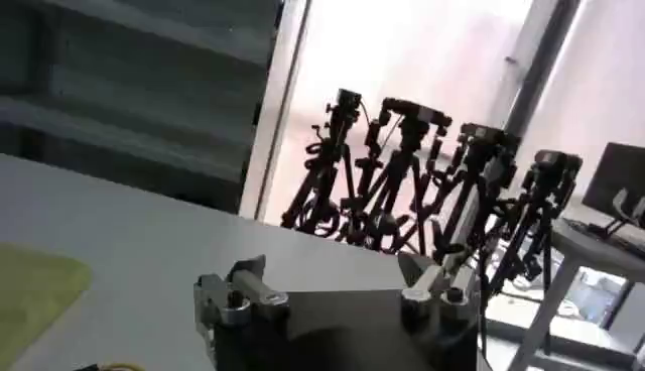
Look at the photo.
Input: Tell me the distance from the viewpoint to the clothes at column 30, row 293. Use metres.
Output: The depth is 0.29 m.
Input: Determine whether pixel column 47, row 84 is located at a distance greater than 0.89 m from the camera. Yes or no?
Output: yes
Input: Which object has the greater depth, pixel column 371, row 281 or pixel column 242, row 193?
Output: pixel column 242, row 193
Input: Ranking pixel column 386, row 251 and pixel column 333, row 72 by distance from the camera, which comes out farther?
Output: It's pixel column 333, row 72.
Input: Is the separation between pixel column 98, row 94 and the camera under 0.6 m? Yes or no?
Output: no
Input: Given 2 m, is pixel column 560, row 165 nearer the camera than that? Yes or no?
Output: yes
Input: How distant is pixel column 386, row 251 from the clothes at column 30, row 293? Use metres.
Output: It comes to 1.14 m.
